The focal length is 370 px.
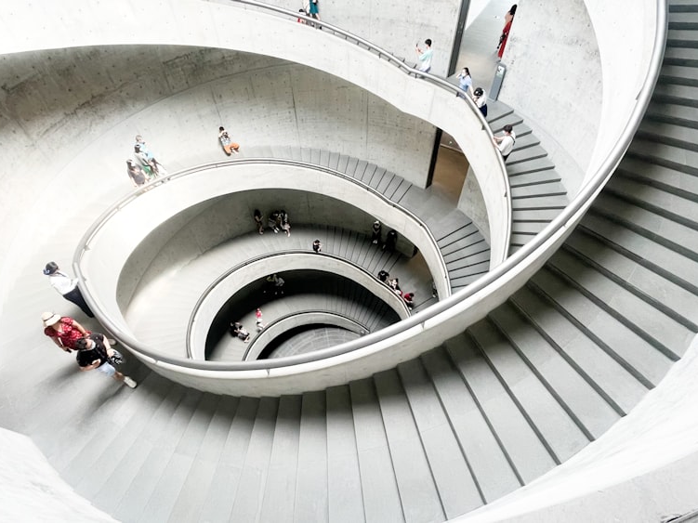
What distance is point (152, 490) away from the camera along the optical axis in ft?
15.6

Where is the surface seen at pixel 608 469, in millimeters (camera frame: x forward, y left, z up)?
(2467, -1681, -1351)

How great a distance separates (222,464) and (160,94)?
10088mm

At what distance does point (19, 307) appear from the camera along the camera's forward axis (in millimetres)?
7306

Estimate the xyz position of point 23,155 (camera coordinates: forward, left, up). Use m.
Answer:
(8.16, 7.25, 2.36)

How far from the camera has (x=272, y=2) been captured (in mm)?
10248

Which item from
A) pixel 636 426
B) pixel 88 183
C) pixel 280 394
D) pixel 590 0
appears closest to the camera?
pixel 636 426

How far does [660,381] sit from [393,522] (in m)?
2.96

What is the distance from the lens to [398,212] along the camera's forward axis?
1210 centimetres

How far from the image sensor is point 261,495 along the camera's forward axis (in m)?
4.52

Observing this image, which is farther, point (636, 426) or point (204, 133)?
point (204, 133)

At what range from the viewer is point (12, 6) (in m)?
6.68

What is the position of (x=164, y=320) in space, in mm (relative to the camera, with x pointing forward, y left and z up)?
(11962, 5974, -1889)

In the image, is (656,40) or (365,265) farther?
(365,265)

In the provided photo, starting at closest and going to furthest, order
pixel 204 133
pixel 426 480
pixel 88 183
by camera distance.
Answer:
pixel 426 480 → pixel 88 183 → pixel 204 133

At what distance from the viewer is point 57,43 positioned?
749 centimetres

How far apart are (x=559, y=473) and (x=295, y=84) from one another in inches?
485

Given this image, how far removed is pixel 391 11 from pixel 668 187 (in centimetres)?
847

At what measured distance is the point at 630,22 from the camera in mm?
5756

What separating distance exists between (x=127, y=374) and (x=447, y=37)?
420 inches

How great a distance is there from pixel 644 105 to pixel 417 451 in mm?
4588

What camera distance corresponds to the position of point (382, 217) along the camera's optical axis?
1279cm

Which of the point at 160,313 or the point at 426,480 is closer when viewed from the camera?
the point at 426,480
